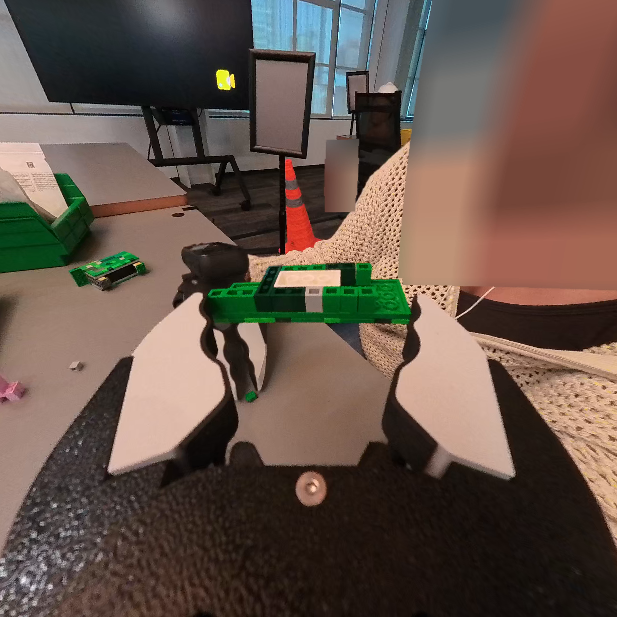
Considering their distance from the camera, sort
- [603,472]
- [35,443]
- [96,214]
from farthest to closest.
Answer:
1. [96,214]
2. [35,443]
3. [603,472]

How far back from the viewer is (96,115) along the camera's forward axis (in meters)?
2.948

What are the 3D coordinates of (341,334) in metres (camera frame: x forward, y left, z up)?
(0.576, -0.073, -0.057)

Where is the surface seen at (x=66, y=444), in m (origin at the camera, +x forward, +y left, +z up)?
(0.060, 0.056, -0.032)

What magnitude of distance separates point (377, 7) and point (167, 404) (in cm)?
622.6

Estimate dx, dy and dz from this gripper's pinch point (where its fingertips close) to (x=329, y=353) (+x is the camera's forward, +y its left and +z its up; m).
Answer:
(0.230, -0.029, -0.073)

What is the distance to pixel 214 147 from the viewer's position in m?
3.721

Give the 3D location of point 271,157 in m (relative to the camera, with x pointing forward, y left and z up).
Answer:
(4.270, 0.618, 2.489)

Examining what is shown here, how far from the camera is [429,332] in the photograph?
0.316 feet

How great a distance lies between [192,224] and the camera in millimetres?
716

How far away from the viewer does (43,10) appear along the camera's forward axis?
1.662 metres

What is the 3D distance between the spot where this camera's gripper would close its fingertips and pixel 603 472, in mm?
226

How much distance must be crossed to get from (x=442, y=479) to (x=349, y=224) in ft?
1.368

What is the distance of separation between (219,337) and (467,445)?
267mm

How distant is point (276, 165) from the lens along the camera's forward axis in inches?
173.17

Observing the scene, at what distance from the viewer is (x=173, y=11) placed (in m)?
2.000

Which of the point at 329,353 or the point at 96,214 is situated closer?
the point at 329,353

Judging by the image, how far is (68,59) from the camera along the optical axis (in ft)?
5.978

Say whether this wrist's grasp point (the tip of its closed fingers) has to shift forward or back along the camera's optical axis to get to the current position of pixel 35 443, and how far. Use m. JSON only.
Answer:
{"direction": "forward", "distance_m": 0.117}

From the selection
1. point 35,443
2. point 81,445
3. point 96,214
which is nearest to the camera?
point 81,445

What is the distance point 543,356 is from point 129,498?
275 millimetres

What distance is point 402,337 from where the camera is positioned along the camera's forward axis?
1.229ft

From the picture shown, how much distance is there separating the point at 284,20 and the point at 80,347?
5131 mm

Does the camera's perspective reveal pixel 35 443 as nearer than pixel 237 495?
No

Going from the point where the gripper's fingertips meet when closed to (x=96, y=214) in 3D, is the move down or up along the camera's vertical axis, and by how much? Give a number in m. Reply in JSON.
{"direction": "up", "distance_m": 0.248}

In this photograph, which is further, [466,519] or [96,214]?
[96,214]

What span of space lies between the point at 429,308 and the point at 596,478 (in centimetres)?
18.8
